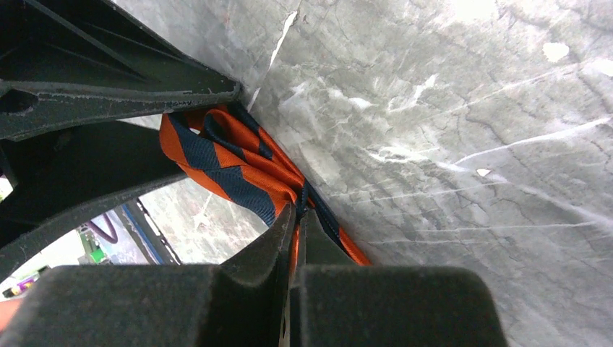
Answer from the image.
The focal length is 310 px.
From the viewpoint of this shot, is point (551, 297) under 200 mm away?
a) No
b) Yes
b
Which is nearer in depth, point (275, 33) or point (272, 218)?
a) point (275, 33)
b) point (272, 218)
a
Point (270, 79) closer than 330 mm to the lens?
a) Yes
b) No
a
